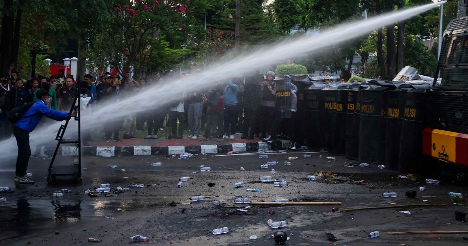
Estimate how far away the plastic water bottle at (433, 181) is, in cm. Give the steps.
Edge pixels: (425, 180), (439, 182)
Physical size ≈ 24.2 cm
Size in the image = √((439 - 425)² + (182 - 180)²) = 14 px
Focal length ≈ 530 px
Depth = focal length · physical size / size in the image = 530 · 24.2 / 14 = 916.1 cm
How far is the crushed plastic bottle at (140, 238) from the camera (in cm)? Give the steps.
Edge pixels: (130, 238), (149, 238)
Physical size ≈ 20.1 cm
Size in the image = 149 - 130 = 19 px
Depth = focal length · physical size / size in the image = 530 · 20.1 / 19 = 560.7 cm
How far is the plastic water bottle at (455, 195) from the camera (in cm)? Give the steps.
Edge pixels: (447, 193), (462, 195)
Physical size ≈ 22.4 cm
Size in the image = √((462 - 447)² + (195 - 193)²) = 15 px
Depth = focal length · physical size / size in the image = 530 · 22.4 / 15 = 791.5 cm
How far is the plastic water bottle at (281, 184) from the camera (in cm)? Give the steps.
Edge pixels: (273, 184), (287, 184)
Physical size ≈ 23.6 cm
Size in the image = 287 - 273 = 14 px
Depth = focal length · physical size / size in the image = 530 · 23.6 / 14 = 893.4 cm
